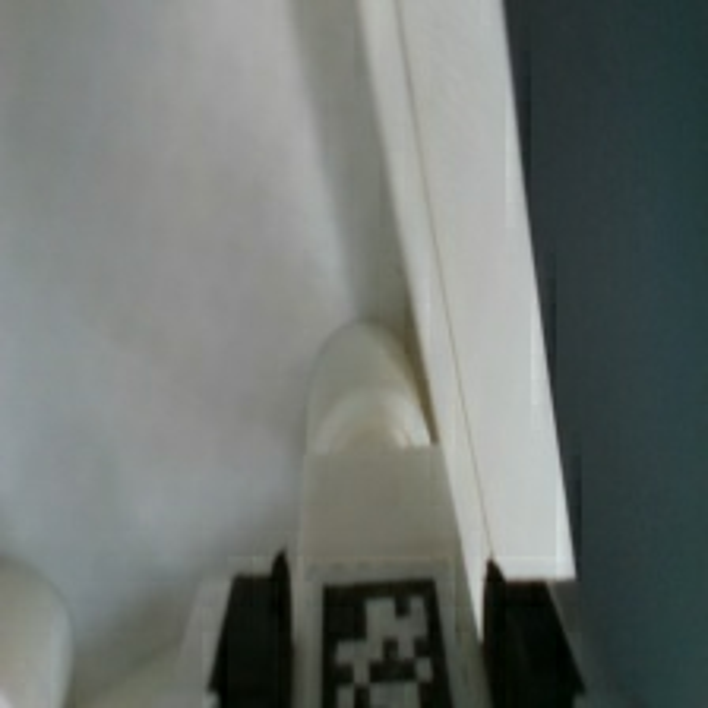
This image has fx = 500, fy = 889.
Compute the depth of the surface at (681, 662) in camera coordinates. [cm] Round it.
19

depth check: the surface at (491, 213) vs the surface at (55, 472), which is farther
surface at (55, 472)

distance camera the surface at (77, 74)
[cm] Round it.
13

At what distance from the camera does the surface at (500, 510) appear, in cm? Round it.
13

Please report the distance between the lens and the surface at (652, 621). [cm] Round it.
18

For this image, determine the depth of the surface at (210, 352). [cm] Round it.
15

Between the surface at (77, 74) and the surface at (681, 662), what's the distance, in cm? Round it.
23

